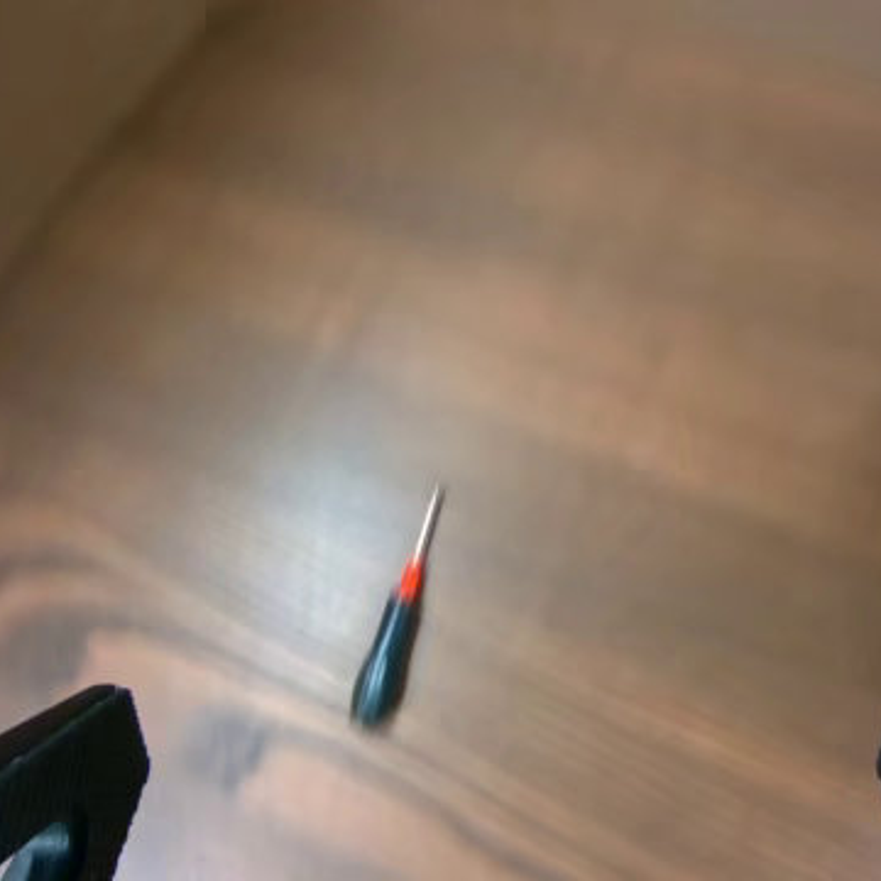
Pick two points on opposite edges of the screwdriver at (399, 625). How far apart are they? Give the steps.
Real span ≈ 13.8 cm
Edges: (366, 726), (442, 499)
Apparent span = √((442 − 366)² + (726 − 499)²) = 239 px
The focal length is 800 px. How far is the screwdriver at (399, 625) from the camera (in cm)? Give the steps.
Depth = focal length × real span ÷ apparent span = 800 × 13.8 ÷ 239 = 46.2 cm
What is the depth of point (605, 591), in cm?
46.9
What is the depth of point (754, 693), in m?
0.45
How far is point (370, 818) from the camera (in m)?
0.43
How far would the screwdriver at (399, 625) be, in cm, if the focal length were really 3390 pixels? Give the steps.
Depth = focal length × real span ÷ apparent span = 3390 × 13.8 ÷ 239 = 195.7 cm
